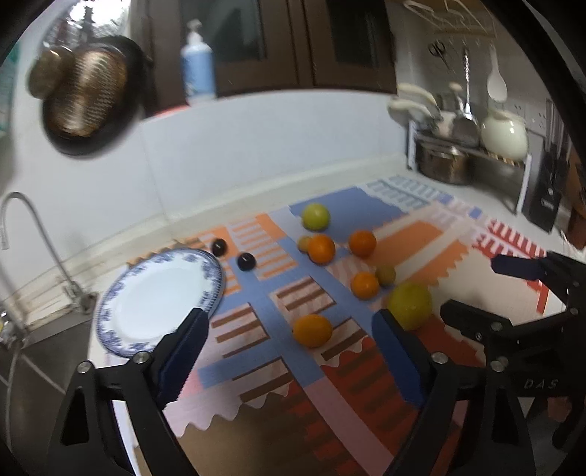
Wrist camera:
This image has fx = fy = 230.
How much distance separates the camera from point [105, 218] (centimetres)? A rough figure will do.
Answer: It's 33 centimetres away.
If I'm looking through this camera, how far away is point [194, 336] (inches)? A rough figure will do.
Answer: About 4 inches from the camera.
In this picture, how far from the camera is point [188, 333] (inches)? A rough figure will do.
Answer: I'd estimate 3 inches.
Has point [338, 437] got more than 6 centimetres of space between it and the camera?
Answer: Yes
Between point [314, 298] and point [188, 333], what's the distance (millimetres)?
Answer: I get 194 millimetres.
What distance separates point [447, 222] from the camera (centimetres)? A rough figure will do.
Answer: I'd say 38 centimetres.
